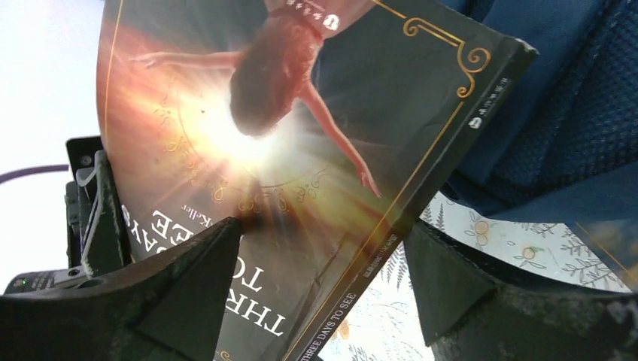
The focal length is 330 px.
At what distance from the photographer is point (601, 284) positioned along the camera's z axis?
0.184m

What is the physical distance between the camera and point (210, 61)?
0.410 ft

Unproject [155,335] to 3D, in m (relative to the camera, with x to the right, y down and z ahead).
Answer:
(-0.039, 0.035, 0.075)

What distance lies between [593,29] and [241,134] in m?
0.164

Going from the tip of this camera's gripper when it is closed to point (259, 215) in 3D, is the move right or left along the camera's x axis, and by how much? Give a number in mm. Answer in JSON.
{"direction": "left", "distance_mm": 25}

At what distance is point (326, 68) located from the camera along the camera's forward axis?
109mm

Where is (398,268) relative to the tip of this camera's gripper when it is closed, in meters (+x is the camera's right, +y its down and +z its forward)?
(0.084, 0.074, 0.206)

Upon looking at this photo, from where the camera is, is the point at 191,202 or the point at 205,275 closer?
the point at 205,275

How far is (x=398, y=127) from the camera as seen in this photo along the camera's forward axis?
0.105 meters

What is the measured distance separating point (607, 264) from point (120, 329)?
22.7 cm

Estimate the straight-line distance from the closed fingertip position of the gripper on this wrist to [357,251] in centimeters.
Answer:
3.2

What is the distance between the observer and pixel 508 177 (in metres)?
0.182

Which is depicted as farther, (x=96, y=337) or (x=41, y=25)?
(x=41, y=25)

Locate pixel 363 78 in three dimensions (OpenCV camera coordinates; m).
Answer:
(0.013, -0.034, 0.105)

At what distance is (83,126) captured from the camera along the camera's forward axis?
68.1 cm

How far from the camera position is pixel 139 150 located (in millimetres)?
151

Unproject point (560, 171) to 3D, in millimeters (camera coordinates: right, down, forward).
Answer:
(118, -7, 160)

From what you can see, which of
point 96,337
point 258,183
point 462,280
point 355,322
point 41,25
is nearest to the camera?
point 96,337

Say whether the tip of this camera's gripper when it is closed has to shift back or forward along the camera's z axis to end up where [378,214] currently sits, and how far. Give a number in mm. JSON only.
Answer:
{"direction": "back", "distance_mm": 34}

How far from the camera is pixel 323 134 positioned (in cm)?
11.5

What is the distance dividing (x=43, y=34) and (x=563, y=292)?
934 millimetres

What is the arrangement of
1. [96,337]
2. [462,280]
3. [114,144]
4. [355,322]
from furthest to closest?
[355,322] > [114,144] > [462,280] > [96,337]

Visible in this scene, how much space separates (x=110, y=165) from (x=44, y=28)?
75.7cm

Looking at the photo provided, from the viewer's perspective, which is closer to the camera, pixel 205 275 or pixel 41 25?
pixel 205 275

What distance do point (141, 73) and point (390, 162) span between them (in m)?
0.112

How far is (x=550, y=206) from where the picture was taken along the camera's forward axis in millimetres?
153

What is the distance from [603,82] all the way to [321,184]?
0.138 metres
